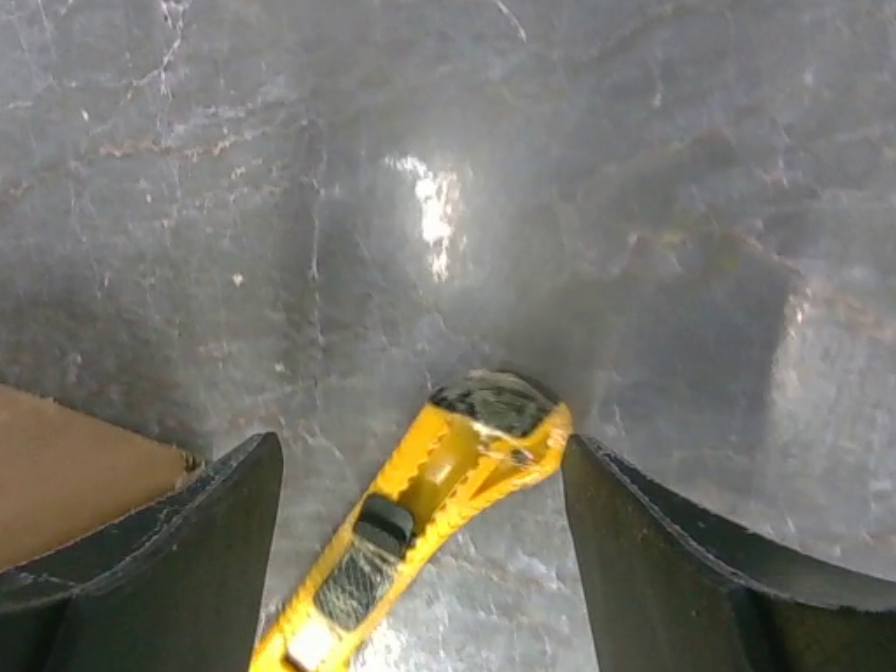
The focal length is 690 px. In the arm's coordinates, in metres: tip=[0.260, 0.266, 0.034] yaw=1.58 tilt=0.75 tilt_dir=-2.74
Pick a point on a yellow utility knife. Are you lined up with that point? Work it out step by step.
Yellow utility knife: pixel (490, 433)
Going straight down, the gripper lands at: (436, 438)
Gap right in the picture ≈ 0.013 m
Gap up in the picture ≈ 0.003 m
Picture right, in the arm's axes = (cos(yaw), sin(yaw)) = (cos(1.58), sin(1.58)) = (-0.009, 1.000)
Picture up, in the arm's axes = (-sin(yaw), cos(yaw)) = (-1.000, -0.009)
Move = gap right · picture right + gap up · picture up = 0.013 · (-0.009, 1.000) + 0.003 · (-1.000, -0.009) = (-0.003, 0.013) m
Target = tip + move = (0.260, 0.266) + (-0.003, 0.013) = (0.257, 0.279) m
Length of the move = √((-0.003)² + 0.013²) = 0.013 m
Lined up (within 0.02 m)? 0.013 < 0.02, so yes
